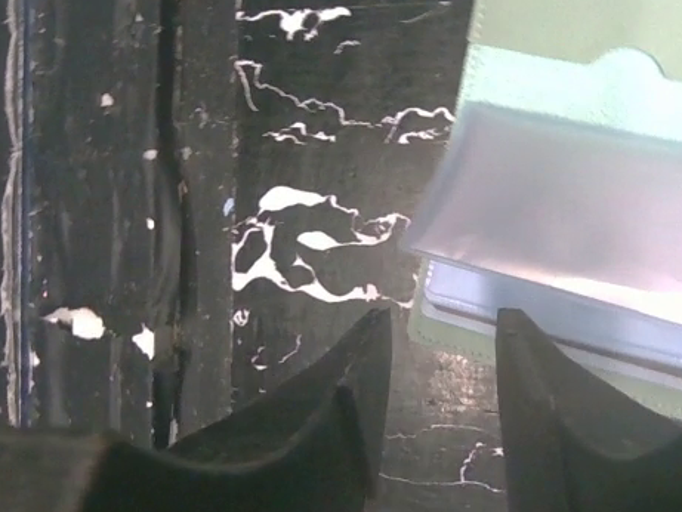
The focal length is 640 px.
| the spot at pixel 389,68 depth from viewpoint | 219 mm. |
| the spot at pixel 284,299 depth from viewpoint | 241 mm. |
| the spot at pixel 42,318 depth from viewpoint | 290 mm. |
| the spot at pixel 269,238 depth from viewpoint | 242 mm. |
